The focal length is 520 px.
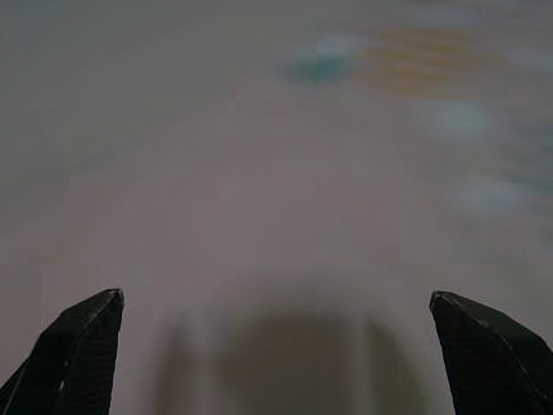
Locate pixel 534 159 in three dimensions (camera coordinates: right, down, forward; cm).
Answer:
(9.3, -1.7, 19.8)

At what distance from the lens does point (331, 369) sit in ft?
0.546

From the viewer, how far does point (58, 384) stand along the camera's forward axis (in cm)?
7.3

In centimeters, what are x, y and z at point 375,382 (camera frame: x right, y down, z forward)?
(3.1, 5.4, 16.2)

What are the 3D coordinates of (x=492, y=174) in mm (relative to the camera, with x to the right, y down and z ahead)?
(77, -12, 195)

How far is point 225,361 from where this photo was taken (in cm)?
17.4

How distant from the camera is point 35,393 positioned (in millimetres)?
72

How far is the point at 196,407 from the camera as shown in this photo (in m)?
0.168

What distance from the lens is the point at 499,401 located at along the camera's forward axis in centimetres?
8.6

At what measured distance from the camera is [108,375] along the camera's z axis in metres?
0.098

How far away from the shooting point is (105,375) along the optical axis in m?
0.097

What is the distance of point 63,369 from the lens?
76 mm
